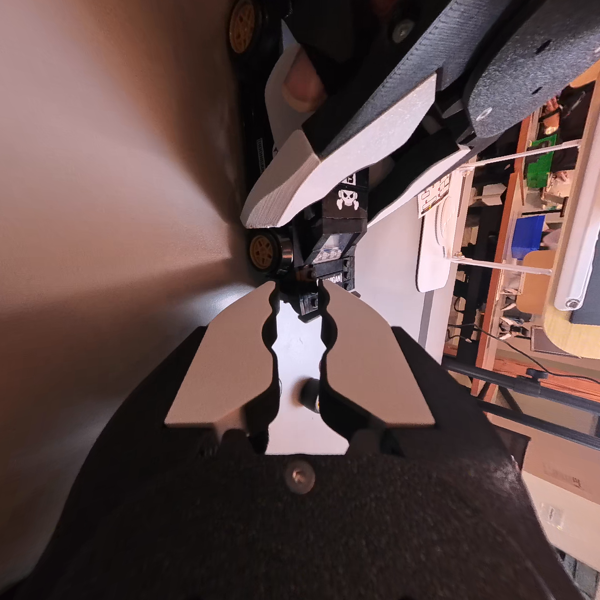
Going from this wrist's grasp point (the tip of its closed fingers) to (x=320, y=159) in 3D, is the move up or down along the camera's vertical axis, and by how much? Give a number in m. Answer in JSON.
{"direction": "up", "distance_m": 0.042}

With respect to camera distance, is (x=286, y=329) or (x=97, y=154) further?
(x=286, y=329)

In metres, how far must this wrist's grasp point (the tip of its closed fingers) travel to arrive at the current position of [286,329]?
0.044

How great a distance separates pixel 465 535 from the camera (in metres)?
0.042

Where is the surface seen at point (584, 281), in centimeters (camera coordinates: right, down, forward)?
(30.7, -2.0, 27.2)

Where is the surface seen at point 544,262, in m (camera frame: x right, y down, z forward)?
(1.298, -0.202, 1.337)

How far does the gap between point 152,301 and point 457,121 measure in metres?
0.158

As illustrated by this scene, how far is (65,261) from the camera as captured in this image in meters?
0.088

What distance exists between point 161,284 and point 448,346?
7.113 feet

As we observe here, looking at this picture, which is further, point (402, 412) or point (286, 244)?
point (286, 244)

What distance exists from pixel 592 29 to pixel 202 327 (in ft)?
0.527

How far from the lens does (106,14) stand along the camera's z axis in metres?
0.087

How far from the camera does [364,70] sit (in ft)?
0.238

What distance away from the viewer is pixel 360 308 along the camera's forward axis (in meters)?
0.104

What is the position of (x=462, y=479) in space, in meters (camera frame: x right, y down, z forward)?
(0.034, 0.037, 0.052)

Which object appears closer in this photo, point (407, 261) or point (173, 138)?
point (173, 138)

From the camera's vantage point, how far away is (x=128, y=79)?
0.307 feet

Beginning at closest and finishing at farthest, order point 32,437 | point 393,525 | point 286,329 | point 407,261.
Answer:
point 393,525 < point 32,437 < point 286,329 < point 407,261

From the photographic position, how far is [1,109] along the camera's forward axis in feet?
0.241

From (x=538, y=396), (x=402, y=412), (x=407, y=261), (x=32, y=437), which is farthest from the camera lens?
(x=538, y=396)

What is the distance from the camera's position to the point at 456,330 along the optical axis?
1797 millimetres

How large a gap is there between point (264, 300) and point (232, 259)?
4.1 centimetres

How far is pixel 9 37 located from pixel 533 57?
0.158 meters

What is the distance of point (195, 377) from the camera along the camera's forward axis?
0.075m

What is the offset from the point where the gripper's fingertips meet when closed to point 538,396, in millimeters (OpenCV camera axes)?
(451, 190, 332)

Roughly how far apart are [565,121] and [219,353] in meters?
2.501

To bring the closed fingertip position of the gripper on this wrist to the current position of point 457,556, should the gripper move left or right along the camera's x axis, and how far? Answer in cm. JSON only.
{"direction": "right", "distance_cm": 2.5}
